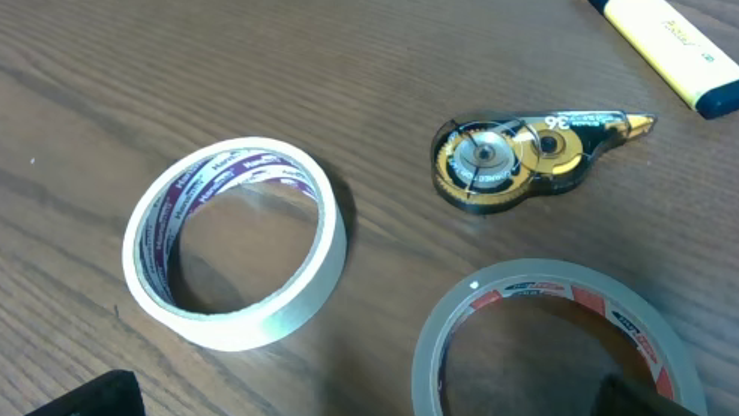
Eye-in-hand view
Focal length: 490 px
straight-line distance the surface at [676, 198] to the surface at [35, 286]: 29 cm.
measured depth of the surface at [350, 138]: 24 cm.
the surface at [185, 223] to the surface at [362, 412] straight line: 12 cm.
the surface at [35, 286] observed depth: 22 cm.
